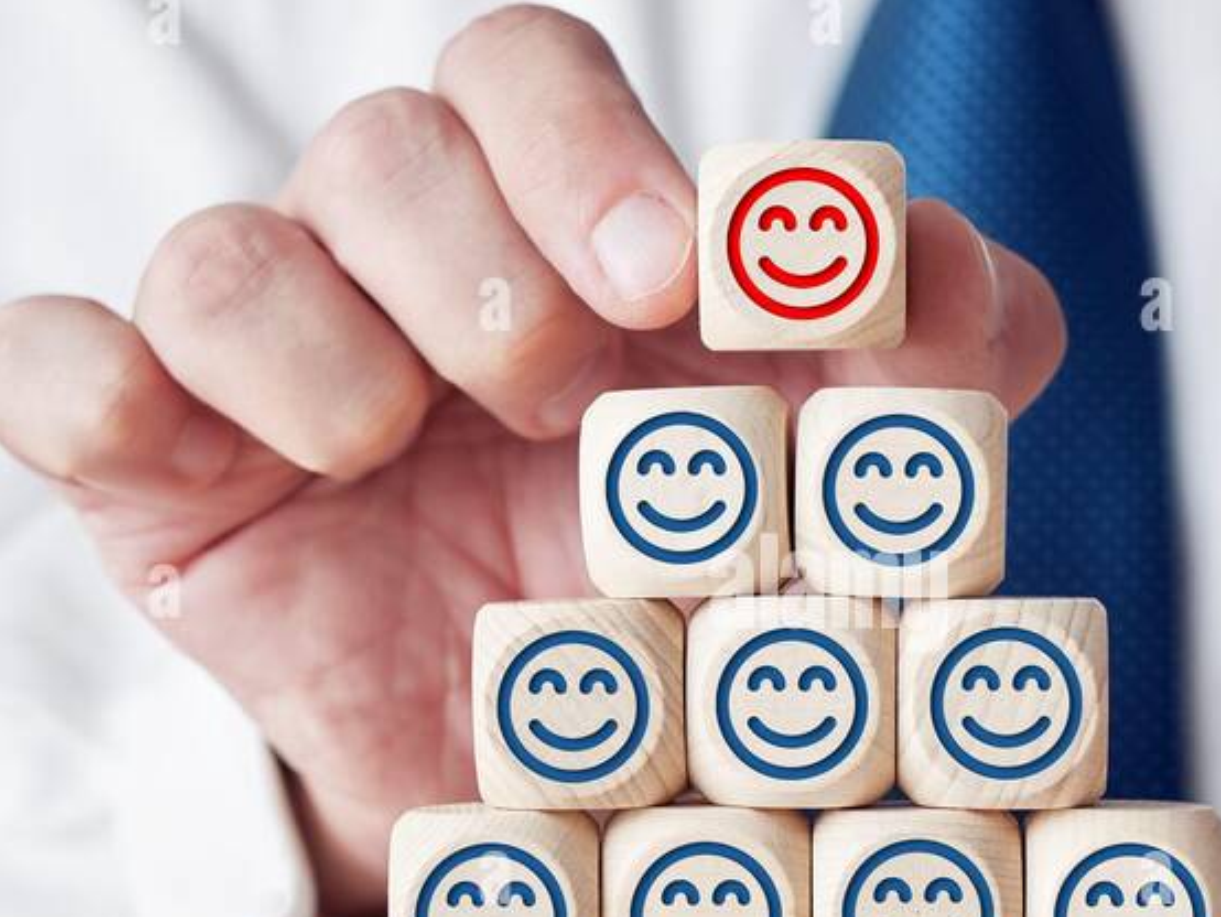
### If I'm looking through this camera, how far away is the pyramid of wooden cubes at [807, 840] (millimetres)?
Approximately 419 millimetres.

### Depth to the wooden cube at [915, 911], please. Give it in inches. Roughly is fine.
It's 16 inches away.

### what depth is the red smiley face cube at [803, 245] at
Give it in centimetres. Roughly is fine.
44 centimetres from the camera.

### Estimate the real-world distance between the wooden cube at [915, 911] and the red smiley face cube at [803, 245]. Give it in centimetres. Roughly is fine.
Roughly 8 centimetres.

